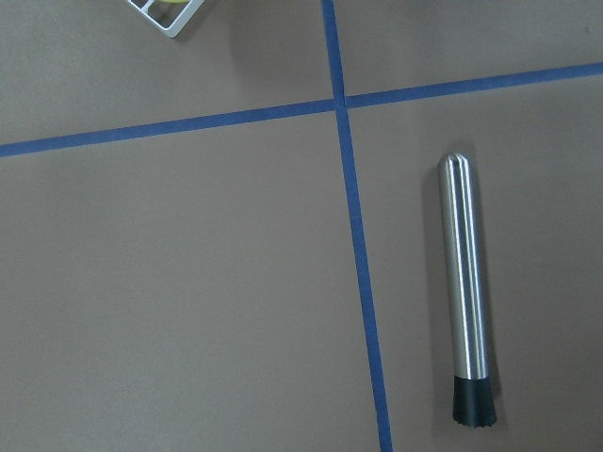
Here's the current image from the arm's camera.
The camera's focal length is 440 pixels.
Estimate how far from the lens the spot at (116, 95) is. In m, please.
It's about 0.358 m away.

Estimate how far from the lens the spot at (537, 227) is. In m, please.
Roughly 0.353 m.

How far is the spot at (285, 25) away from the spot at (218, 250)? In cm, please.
My estimate is 19.0 cm.

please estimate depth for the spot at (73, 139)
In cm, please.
About 35.9 cm.

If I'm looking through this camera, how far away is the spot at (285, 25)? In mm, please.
Around 354 mm.

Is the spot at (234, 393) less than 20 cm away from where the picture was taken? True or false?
False.

